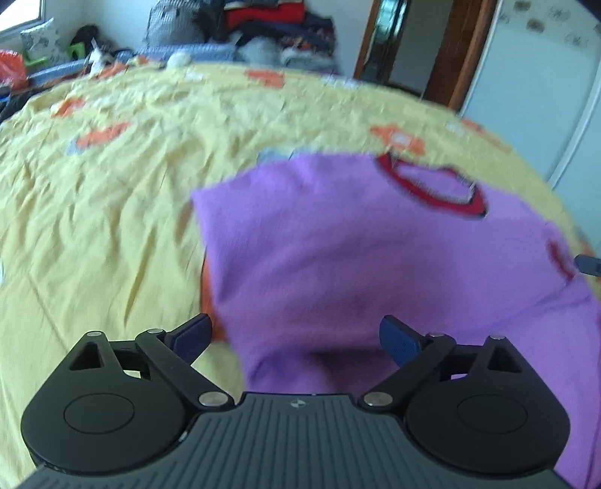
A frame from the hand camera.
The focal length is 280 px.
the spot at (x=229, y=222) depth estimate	20.1cm
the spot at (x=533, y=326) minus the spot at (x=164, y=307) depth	2.9cm
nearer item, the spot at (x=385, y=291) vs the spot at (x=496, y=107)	The spot at (x=385, y=291)
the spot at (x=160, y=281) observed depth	17.1cm
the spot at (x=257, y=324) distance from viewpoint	15.2cm
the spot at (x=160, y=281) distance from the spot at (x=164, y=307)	2.1cm
